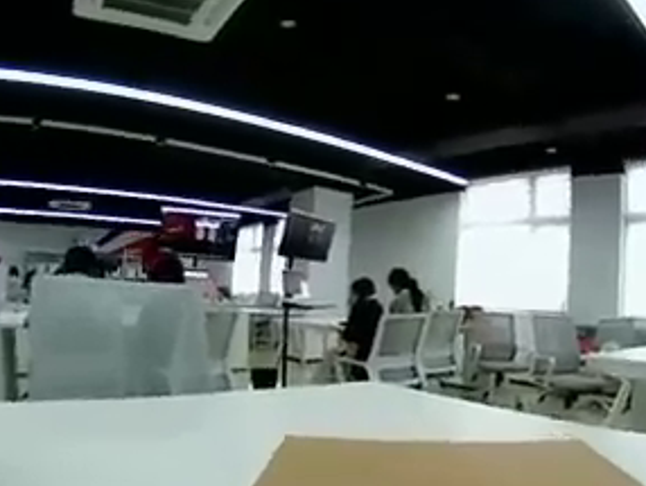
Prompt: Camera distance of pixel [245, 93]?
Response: The camera is 4.14 m from pixel [245, 93].

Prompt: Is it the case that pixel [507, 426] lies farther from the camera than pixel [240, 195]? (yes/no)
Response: no

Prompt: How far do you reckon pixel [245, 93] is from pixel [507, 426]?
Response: ~3.90 m

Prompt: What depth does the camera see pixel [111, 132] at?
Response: 4.78 m, roughly.

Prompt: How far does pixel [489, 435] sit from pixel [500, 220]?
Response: Around 5.22 m, point to point.

